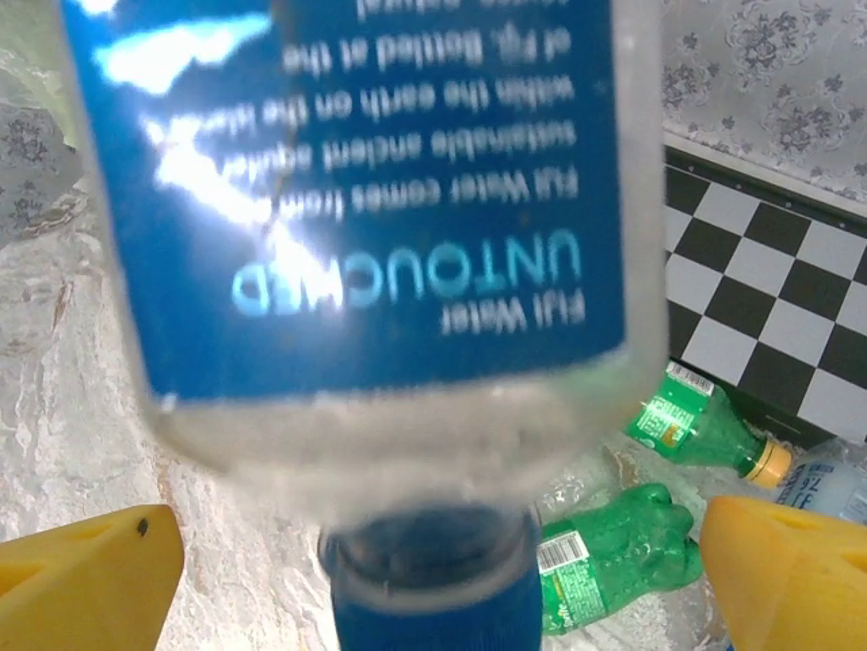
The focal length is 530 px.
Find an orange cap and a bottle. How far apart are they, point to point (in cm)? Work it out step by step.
Orange cap: pixel (775, 461), depth: about 33.2 cm
Bottle: pixel (615, 552), depth: about 30.9 cm
Difference across the image: about 11.9 cm
Depth difference = 33.2 - 30.9 = 2.3 cm
Distance = sqrt(difference across the image^2 + depth difference^2) = sqrt(11.9^2 + 2.3^2) = 12.1 cm
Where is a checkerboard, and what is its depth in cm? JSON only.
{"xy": [766, 277], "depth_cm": 39.2}
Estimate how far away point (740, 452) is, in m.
0.338
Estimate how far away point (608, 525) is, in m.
0.321
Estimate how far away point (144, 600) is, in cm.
8.4
